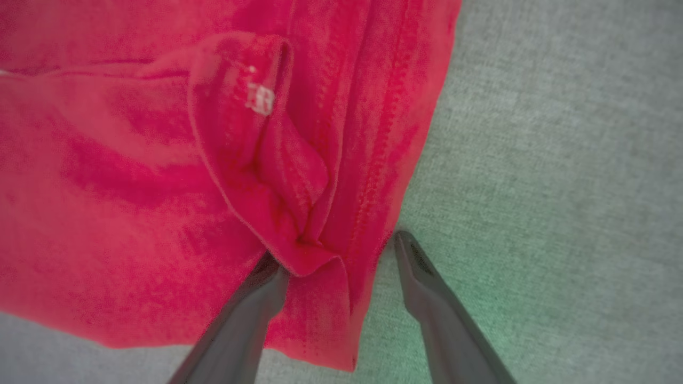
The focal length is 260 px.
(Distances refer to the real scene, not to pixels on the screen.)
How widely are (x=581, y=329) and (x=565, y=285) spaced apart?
2.1 centimetres

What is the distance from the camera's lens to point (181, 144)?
84 millimetres

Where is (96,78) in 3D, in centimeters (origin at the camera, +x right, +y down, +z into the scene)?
(-7.9, -3.7, 8.2)

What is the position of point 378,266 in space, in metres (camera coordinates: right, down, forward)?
(0.013, 0.027, 0.093)

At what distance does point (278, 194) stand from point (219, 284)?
0.142 ft

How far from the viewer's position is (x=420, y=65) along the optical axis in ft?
0.251

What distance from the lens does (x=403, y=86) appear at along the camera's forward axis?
3.05 inches

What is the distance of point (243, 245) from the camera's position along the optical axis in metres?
0.093

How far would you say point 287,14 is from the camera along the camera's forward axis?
0.255ft

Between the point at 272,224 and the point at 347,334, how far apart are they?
47 mm

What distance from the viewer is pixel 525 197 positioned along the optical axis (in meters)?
0.087

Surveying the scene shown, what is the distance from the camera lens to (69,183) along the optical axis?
0.095m

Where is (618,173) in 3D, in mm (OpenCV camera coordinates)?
(93, -6, 84)

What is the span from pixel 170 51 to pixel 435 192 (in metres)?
0.098

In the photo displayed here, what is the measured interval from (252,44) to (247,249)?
6.5cm

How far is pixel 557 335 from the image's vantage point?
0.096 m

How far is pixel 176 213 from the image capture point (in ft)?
0.299
